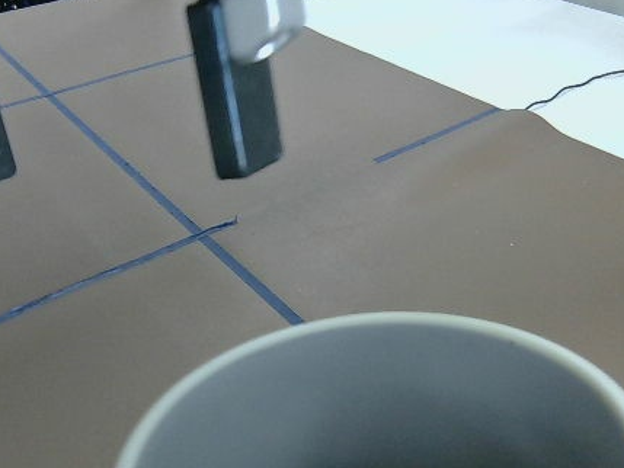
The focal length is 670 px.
### What margin of depth does the point at (477, 117) have over the point at (165, 247) (cm)? Answer in a sentence.
Subtracting the depth of the point at (165, 247) from that of the point at (477, 117) gives 18.7 centimetres.

### the depth at the point at (323, 124) (cm)? Answer in a sentence.
The depth at the point at (323, 124) is 77.7 centimetres.

### What's the range from the camera to the point at (160, 364) (cm)? Answer in a sentence.
Measured from the camera, the point at (160, 364) is 47.6 centimetres away.

### What's the range from the camera to the point at (181, 412) (cm)? Answer in a sentence.
The point at (181, 412) is at a depth of 12.2 centimetres.

